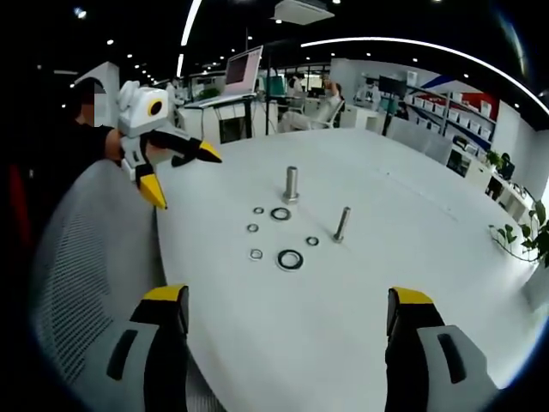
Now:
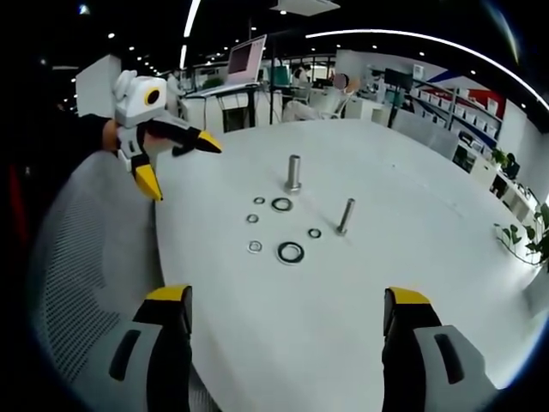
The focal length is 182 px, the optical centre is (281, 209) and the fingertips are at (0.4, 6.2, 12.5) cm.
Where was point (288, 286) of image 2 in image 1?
[288, 291]
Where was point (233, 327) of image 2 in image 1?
[233, 331]
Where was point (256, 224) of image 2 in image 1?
[256, 233]
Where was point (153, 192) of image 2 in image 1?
[158, 201]
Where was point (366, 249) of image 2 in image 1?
[363, 255]
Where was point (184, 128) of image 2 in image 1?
[185, 139]
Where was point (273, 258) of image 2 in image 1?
[273, 265]
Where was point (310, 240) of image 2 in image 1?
[308, 247]
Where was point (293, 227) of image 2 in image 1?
[292, 235]
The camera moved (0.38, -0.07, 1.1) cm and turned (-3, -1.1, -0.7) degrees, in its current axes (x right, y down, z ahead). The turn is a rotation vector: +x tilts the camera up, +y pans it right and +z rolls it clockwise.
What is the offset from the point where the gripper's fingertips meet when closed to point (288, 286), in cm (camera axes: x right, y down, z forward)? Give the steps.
In image 1: (288, 291)
Lens distortion: small
Corrected for the turn = (288, 291) rotated by (3, 1.1, 0.7) degrees = (290, 280)
Shift in y = 280 − 286 = -6 px, too small to triangulate
Estimated depth ≈ 19.2 cm
Right of the camera ≈ 0.8 cm
Down from the camera ≈ 8.6 cm
Offset = (right, down, depth) − fingertips = (0.8, 8.6, 19.2) − (0.4, 6.2, 12.5) = (0.4, 2.4, 6.7) cm
Between the fingers? no
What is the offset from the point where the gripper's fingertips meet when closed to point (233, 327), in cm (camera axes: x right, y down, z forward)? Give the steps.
In image 1: (233, 331)
Lens distortion: too large to triangulate
Estimated depth ≈ 15.2 cm
Right of the camera ≈ -4.8 cm
Down from the camera ≈ 11.9 cm
Offset = (right, down, depth) − fingertips = (-4.8, 11.9, 15.2) − (0.4, 6.2, 12.5) = (-5.2, 5.7, 2.7) cm
Between the fingers? no
